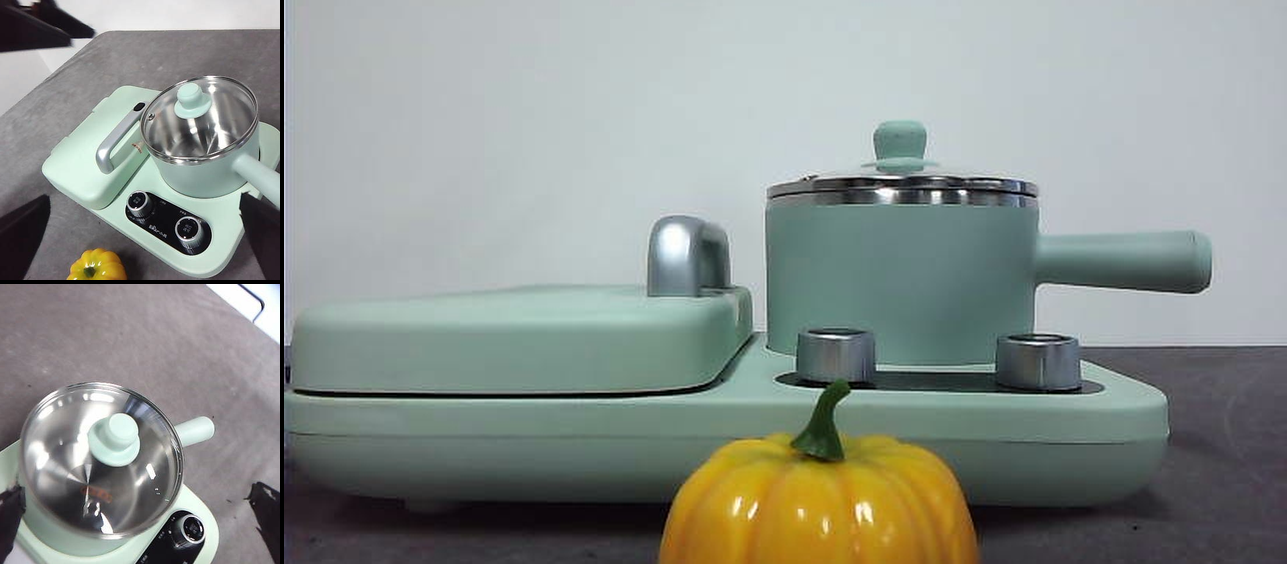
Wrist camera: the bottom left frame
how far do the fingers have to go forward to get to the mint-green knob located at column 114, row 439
130 millimeters in the pointing direction.
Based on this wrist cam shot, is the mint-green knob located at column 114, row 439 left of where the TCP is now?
yep
